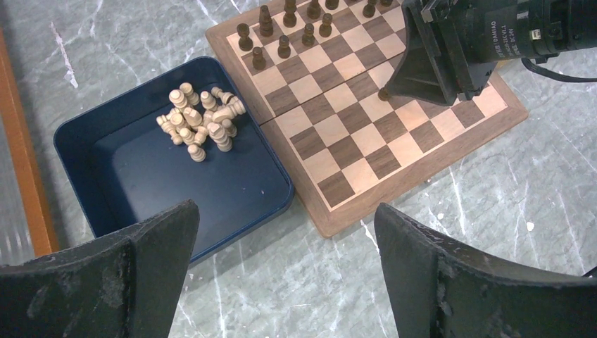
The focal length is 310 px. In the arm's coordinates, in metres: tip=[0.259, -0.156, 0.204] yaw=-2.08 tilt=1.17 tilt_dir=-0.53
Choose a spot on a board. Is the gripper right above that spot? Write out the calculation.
Board: at (361, 147)
Spot straight below the gripper: (284, 235)
Error right in the image ~ 0.084 m
Error up in the image ~ 0.096 m
Image right, in the arm's axes = (cos(yaw), sin(yaw)) = (cos(-2.08), sin(-2.08)) = (-0.487, -0.873)
Image up, in the arm's axes = (-sin(yaw), cos(yaw)) = (0.873, -0.487)
Move = error right * image right + error up * image up = 0.084 * (-0.487, -0.873) + 0.096 * (0.873, -0.487) = (0.043, -0.120) m
Target = tip + move = (0.259, -0.156) + (0.043, -0.120) = (0.302, -0.276) m
Length of the move = sqrt(0.043**2 + (-0.120)**2) = 0.127 m
Lined up (within 0.02 m)? 0.127 >= 0.02, so no
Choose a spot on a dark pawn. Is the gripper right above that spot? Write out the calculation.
Dark pawn: at (245, 42)
Spot straight below the gripper: (284, 235)
Error right in the image ~ -0.051 m
Error up in the image ~ 0.219 m
Image right, in the arm's axes = (cos(yaw), sin(yaw)) = (cos(-2.08), sin(-2.08)) = (-0.487, -0.873)
Image up, in the arm's axes = (-sin(yaw), cos(yaw)) = (0.873, -0.487)
Move = error right * image right + error up * image up = -0.051 * (-0.487, -0.873) + 0.219 * (0.873, -0.487) = (0.216, -0.062) m
Target = tip + move = (0.259, -0.156) + (0.216, -0.062) = (0.475, -0.218) m
Length of the move = sqrt(0.216**2 + (-0.062)**2) = 0.225 m
Lined up (within 0.02 m)? 0.225 >= 0.02, so no
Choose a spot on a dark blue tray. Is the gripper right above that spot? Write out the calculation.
Dark blue tray: at (133, 172)
Spot straight below the gripper: (284, 235)
Error right in the image ~ -0.175 m
Error up in the image ~ 0.068 m
Image right, in the arm's axes = (cos(yaw), sin(yaw)) = (cos(-2.08), sin(-2.08)) = (-0.487, -0.873)
Image up, in the arm's axes = (-sin(yaw), cos(yaw)) = (0.873, -0.487)
Move = error right * image right + error up * image up = -0.175 * (-0.487, -0.873) + 0.068 * (0.873, -0.487) = (0.145, 0.120) m
Target = tip + move = (0.259, -0.156) + (0.145, 0.120) = (0.404, -0.036) m
Length of the move = sqrt(0.145**2 + 0.120**2) = 0.188 m
Lined up (within 0.02 m)? 0.188 >= 0.02, so no
